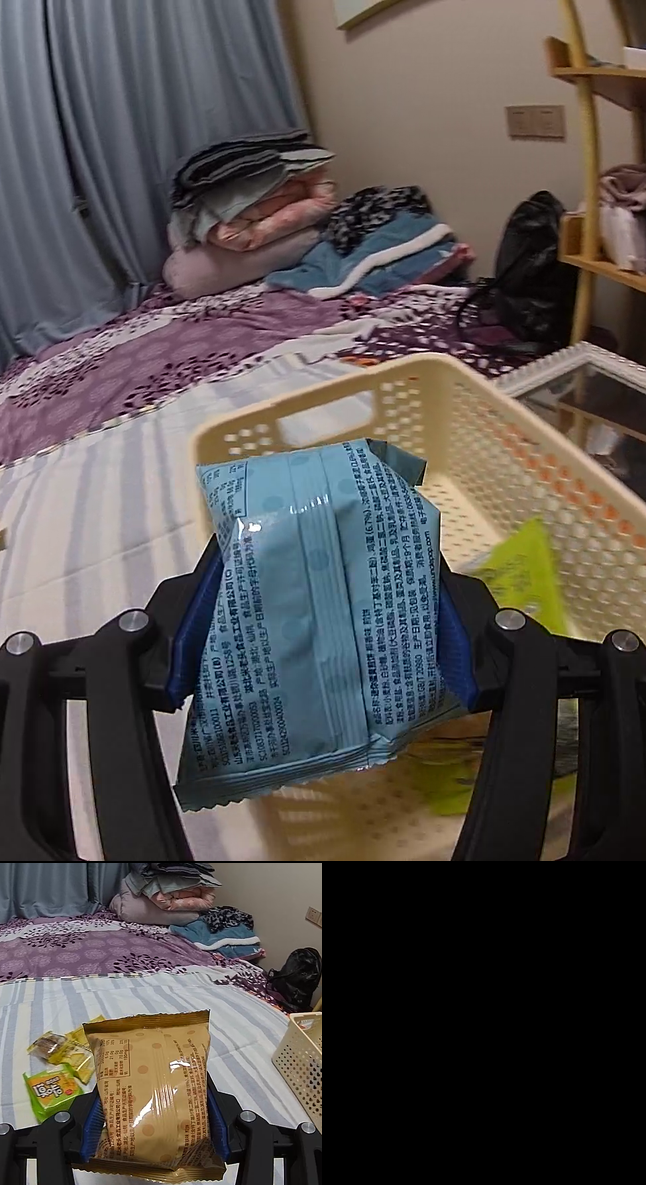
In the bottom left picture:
dist the surface at (301, 897) to the green pack at (51, 1091)? Use centimetres. Leave out the unit. -> 143.6
How far back from the lens is the green pack at (51, 1091)? Use centimetres. Leave out the unit. -> 22.3
Estimate the distance from the camera to the surface at (153, 1154). Use centimetres. Leave out the unit. -> 8.1
Could you figure out which of the surface at (198, 978) and the surface at (123, 1117) is farther away? -> surface at (198, 978)
please estimate depth for the surface at (77, 1030)
Use centimetres. Leave out the unit. -> 33.2
